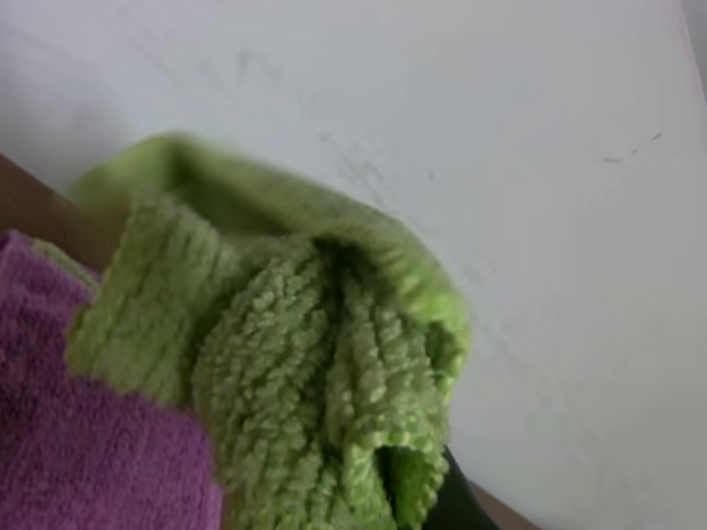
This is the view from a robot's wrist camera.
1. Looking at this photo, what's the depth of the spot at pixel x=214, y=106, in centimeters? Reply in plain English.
Maybe 30.0 cm.
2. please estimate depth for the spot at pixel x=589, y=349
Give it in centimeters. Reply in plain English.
About 45.3 cm.
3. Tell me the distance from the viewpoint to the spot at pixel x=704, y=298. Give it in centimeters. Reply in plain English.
It's roughly 39.8 cm from the lens.
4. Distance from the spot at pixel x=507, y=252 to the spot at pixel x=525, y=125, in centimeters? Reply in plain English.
~10.9 cm
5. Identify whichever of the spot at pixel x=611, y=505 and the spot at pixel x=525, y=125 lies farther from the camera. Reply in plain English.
It's the spot at pixel x=611, y=505.
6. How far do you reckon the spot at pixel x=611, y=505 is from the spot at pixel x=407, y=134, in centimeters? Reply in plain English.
They're about 71.1 cm apart.
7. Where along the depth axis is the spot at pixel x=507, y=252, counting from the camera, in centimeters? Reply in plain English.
37.3 cm or so.
